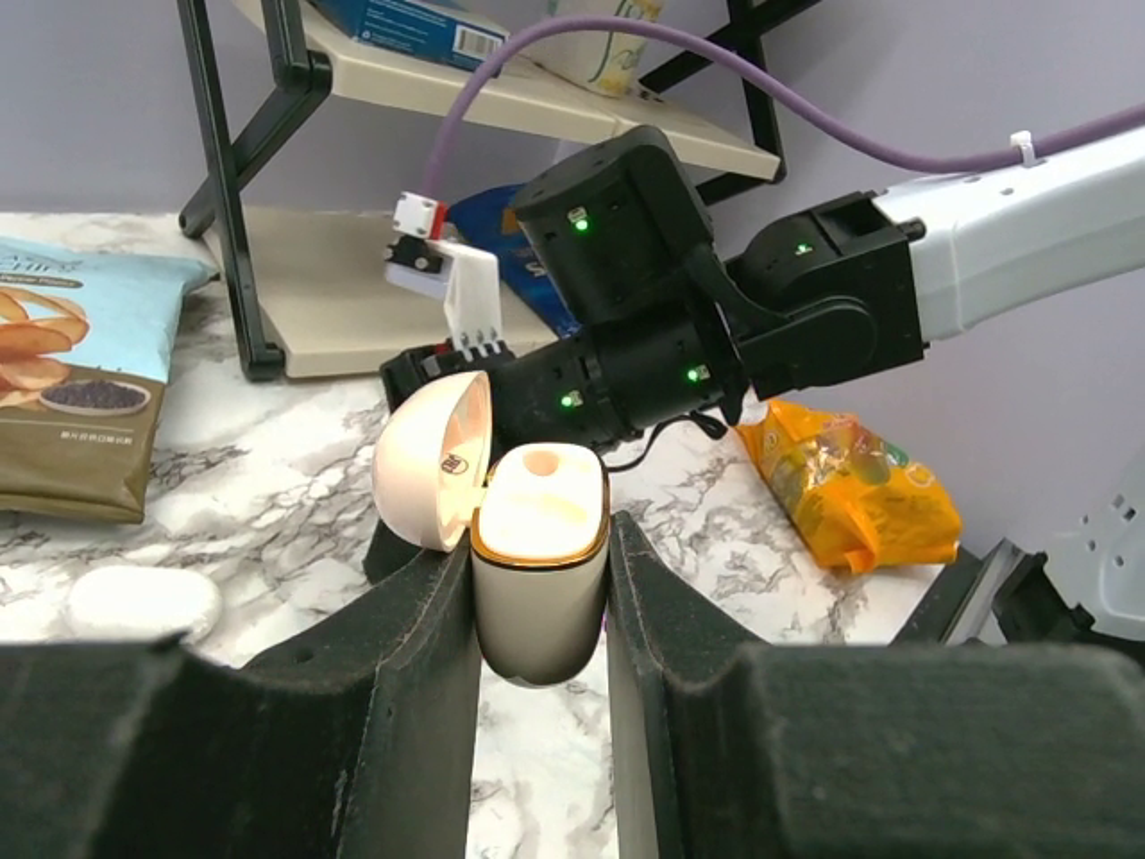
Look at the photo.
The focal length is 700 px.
The range from the camera to the orange bag is 581 millimeters.
The width across the orange bag works out to 119 millimeters.
From the look of it, the charging case is 119 millimeters from the camera.
